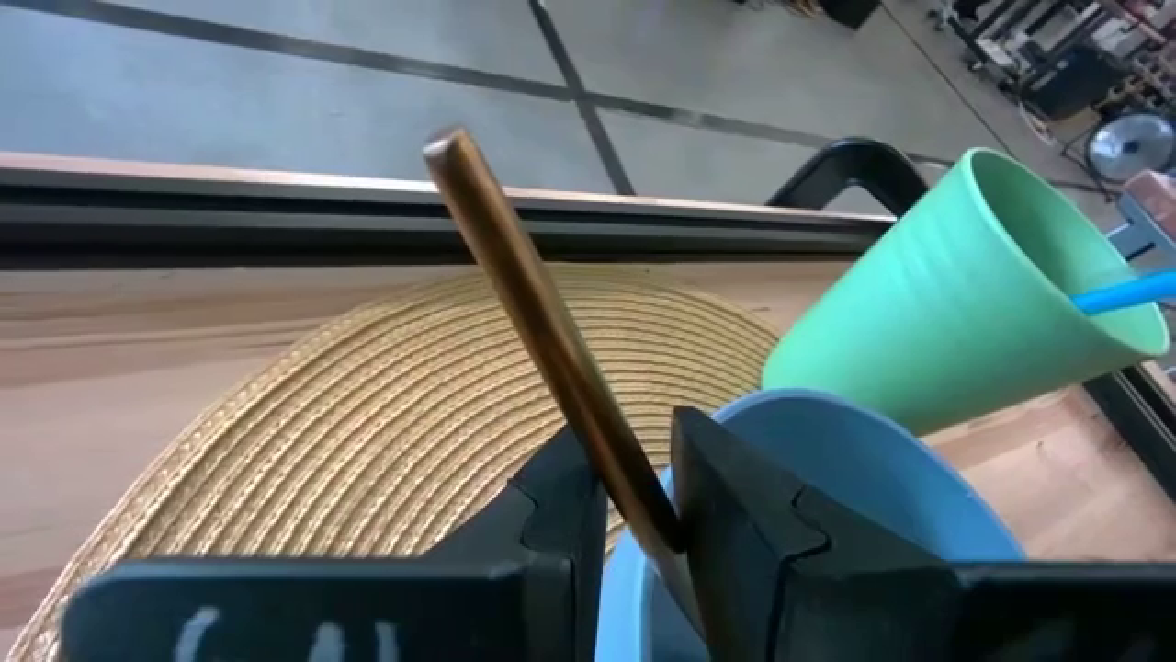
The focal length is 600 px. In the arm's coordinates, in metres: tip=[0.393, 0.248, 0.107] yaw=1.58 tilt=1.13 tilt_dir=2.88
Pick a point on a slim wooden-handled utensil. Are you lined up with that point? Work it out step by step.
Slim wooden-handled utensil: pixel (497, 238)
Spot straight below the gripper: (472, 585)
Offset right in the image ≈ -0.043 m (as if seen from straight overhead; perspective puts the point's pixel right of the landing spot)
Offset up in the image ≈ -0.003 m
Image right, in the arm's axes = (cos(yaw), sin(yaw)) = (cos(1.58), sin(1.58)) = (-0.009, 1.000)
Image up, in the arm's axes = (-sin(yaw), cos(yaw)) = (-1.000, -0.009)
Move = offset right × image right + offset up × image up = -0.043 × (-0.009, 1.000) + (-0.003) × (-1.000, -0.009) = (0.003, -0.043) m
Goal = tip + move = (0.393, 0.248) + (0.003, -0.043) = (0.396, 0.205) m
Length of the move = √(0.003² + (-0.043)²) = 0.043 m
Lined up (within 0.02 m)? 0.043 ≥ 0.02, so no
